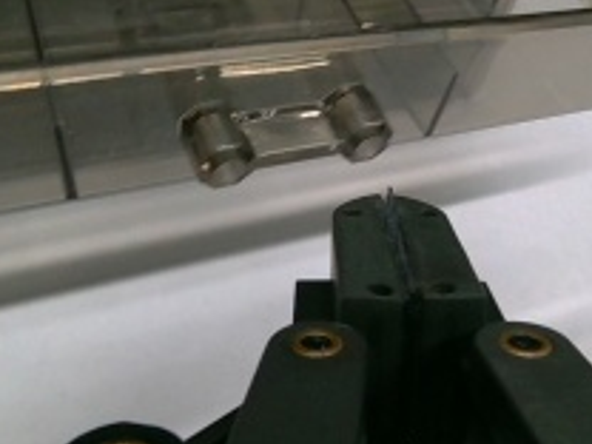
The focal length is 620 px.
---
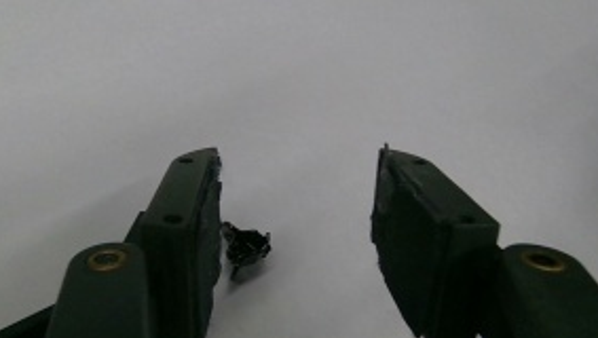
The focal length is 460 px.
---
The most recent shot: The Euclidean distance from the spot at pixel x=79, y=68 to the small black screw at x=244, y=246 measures 8 cm.
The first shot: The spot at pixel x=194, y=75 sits 8 cm from the camera.
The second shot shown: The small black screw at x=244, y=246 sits 13 cm from the camera.
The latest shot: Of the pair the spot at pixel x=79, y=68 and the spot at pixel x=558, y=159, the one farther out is the spot at pixel x=558, y=159.
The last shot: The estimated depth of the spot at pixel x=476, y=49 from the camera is 22 cm.
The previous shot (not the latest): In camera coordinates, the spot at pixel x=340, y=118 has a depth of 9 cm.
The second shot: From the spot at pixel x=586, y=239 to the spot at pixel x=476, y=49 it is 10 cm.
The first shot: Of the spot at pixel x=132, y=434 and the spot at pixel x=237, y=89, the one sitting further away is the spot at pixel x=237, y=89.
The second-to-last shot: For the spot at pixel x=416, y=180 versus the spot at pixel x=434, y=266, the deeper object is the spot at pixel x=416, y=180.
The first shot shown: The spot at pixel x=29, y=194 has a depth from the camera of 9 cm.
